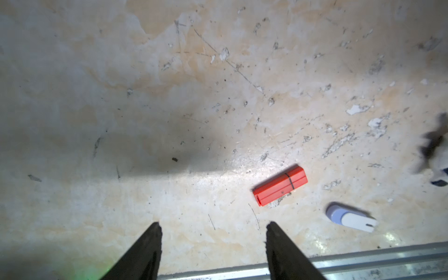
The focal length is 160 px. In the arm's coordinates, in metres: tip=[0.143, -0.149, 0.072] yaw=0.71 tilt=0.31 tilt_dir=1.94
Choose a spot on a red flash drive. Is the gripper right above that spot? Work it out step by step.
Red flash drive: pixel (283, 183)
Where the gripper would land: (213, 181)
Error right in the image ≈ 0.070 m
Error up in the image ≈ -0.002 m
Image right, in the arm's axes = (cos(yaw), sin(yaw)) = (cos(0.71), sin(0.71)) = (0.758, 0.652)
Image up, in the arm's axes = (-sin(yaw), cos(yaw)) = (-0.652, 0.758)
Move = error right * image right + error up * image up = 0.070 * (0.758, 0.652) + (-0.002) * (-0.652, 0.758) = (0.054, 0.044) m
Target = tip + move = (0.143, -0.149) + (0.054, 0.044) = (0.197, -0.105) m
Distance to move = sqrt(0.054^2 + 0.044^2) = 0.070 m
Lined up (within 0.02 m)? 0.070 >= 0.02, so no
